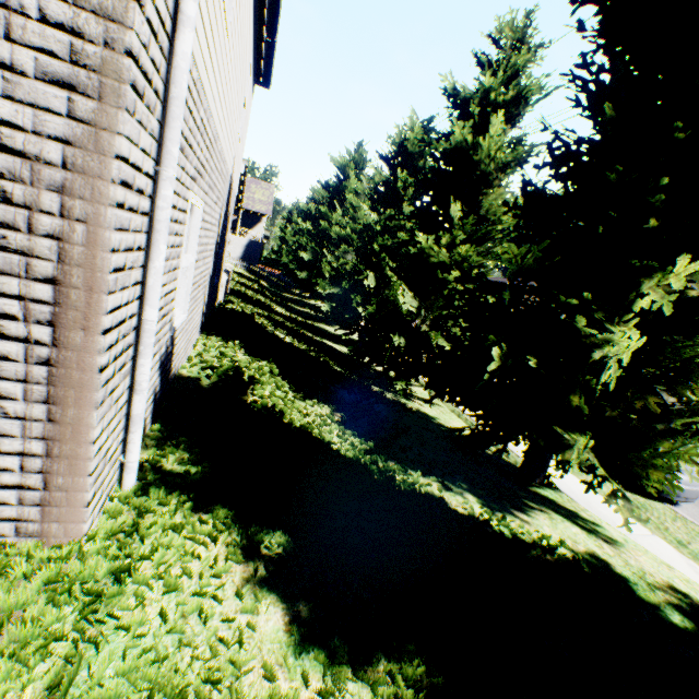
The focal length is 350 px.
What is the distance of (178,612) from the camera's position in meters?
2.15

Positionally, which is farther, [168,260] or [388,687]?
[168,260]

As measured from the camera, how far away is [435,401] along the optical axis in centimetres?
1228

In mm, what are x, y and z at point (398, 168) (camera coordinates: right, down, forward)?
(2112, -7855, 15188)

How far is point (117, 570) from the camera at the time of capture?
2107mm

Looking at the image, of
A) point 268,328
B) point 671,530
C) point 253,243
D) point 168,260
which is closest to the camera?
point 168,260

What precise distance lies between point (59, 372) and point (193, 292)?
3562 mm

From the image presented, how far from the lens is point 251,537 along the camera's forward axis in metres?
2.78

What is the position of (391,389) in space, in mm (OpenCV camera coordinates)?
(1394, 1322, 11586)

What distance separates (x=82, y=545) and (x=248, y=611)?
1156 millimetres

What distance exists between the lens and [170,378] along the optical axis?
4637 mm

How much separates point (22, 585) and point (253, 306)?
1680cm

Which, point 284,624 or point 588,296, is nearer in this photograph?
point 284,624

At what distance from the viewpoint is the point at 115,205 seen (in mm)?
1840

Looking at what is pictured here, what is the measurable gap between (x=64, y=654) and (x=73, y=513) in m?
0.77

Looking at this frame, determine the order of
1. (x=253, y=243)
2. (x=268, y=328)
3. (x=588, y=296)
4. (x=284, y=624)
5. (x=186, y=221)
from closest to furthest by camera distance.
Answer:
(x=284, y=624) → (x=186, y=221) → (x=588, y=296) → (x=268, y=328) → (x=253, y=243)

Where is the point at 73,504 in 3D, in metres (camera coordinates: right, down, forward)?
(-1.76, 0.98, 2.23)

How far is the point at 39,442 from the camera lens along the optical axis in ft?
6.79

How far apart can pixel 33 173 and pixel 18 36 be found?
1.84 feet

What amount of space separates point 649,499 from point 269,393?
9.77 m

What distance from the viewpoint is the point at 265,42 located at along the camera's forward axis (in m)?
8.27

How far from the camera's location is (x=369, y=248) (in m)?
15.2

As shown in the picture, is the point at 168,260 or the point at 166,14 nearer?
the point at 166,14
